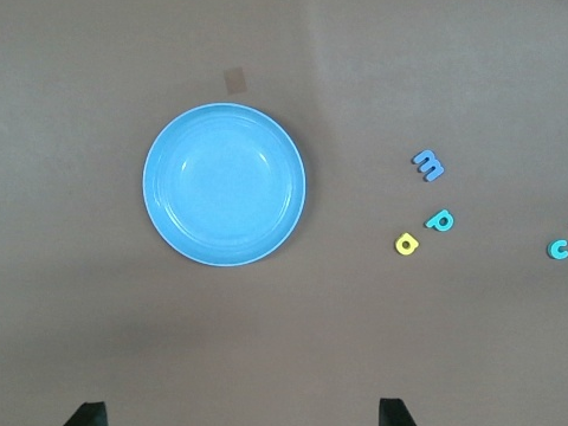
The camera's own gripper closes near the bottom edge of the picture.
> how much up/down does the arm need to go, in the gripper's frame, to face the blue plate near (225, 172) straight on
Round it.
The end-effector-frame vertical offset from the gripper line to the blue plate near (225, 172) comes out to 4 inches up.
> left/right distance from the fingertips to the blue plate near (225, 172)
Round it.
The left/right displacement of the blue plate near (225, 172) relative to the tool tip is 2 inches to the left.
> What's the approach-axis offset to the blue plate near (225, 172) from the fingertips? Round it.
The remaining forward travel before the fingers are even with the blue plate near (225, 172) is 17 inches.
